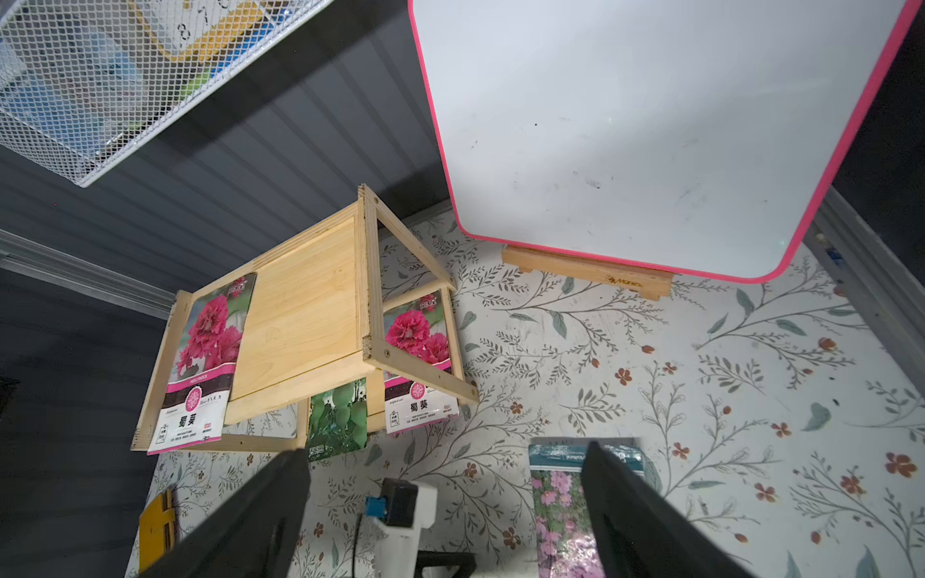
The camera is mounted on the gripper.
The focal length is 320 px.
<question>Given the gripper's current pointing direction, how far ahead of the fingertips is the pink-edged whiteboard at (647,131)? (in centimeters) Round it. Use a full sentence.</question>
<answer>The along-axis distance from the fingertips to the pink-edged whiteboard at (647,131) works out to 25 centimeters.</answer>
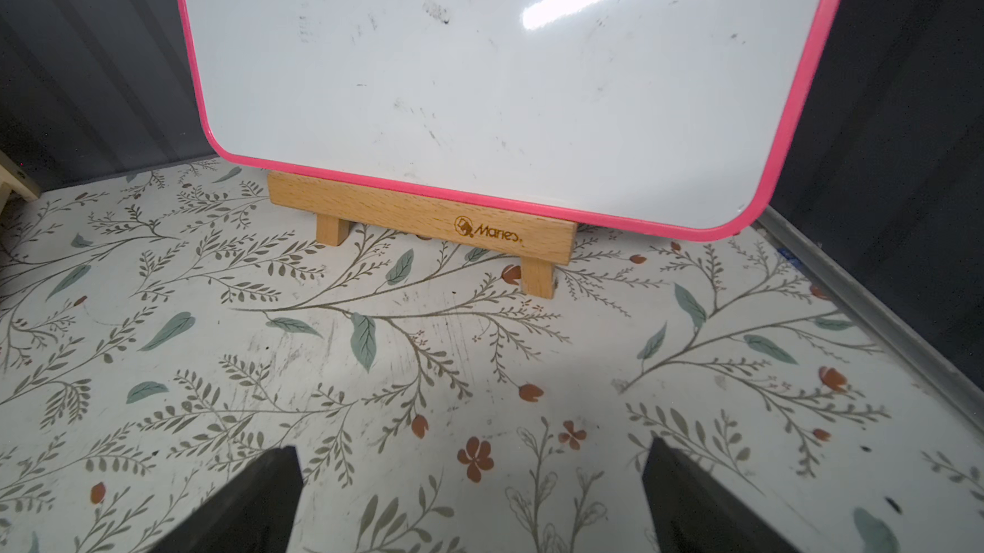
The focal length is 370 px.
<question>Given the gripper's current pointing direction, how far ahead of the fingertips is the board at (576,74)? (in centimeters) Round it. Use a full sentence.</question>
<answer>The along-axis distance from the fingertips to the board at (576,74) works out to 14 centimeters.</answer>
